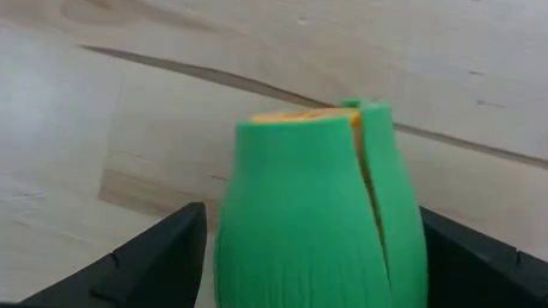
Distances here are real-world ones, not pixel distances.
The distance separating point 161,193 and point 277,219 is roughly 2 inches.
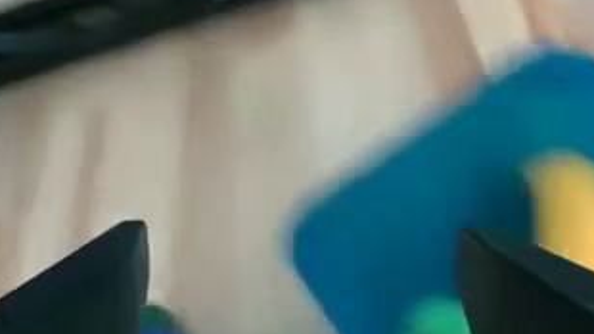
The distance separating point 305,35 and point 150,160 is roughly 5 inches.
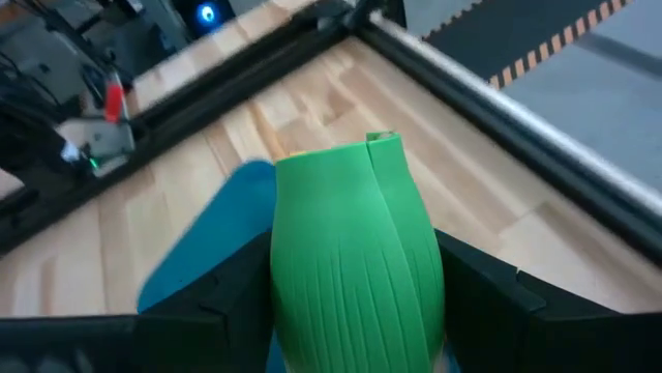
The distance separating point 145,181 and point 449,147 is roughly 12 inches.
